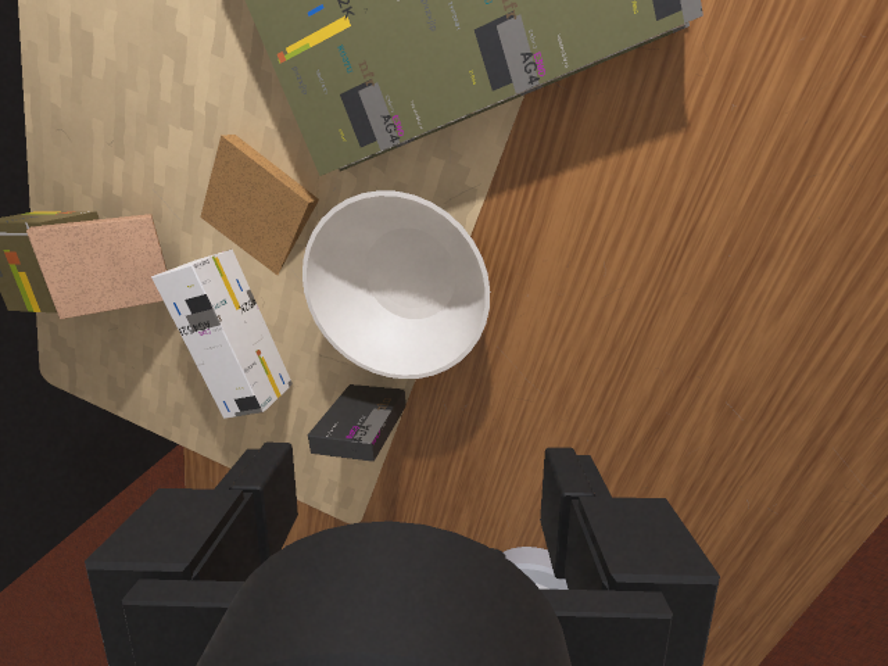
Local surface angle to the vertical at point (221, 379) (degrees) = 90
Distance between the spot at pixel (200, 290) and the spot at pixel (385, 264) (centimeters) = 13
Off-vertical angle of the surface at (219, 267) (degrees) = 0
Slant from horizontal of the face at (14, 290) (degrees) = 0
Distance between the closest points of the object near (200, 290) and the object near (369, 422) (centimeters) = 5
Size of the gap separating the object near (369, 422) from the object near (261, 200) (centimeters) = 10
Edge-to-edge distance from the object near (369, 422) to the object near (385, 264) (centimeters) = 3
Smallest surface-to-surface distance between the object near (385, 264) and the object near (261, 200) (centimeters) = 3
